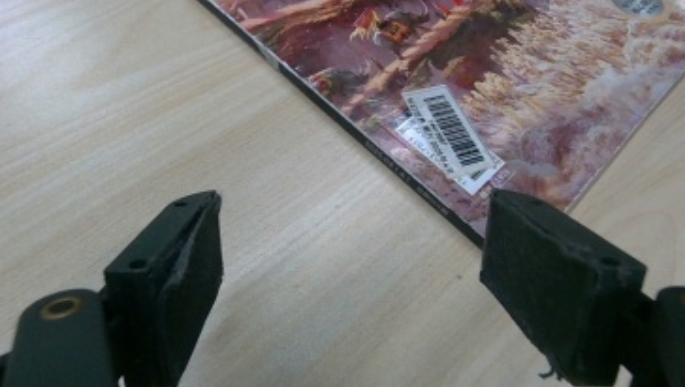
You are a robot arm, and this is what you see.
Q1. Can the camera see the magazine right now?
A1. Yes

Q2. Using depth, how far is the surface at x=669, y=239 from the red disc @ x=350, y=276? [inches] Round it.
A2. No red disc in view

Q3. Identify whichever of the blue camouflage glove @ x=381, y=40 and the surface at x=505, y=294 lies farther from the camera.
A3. Not in this picture

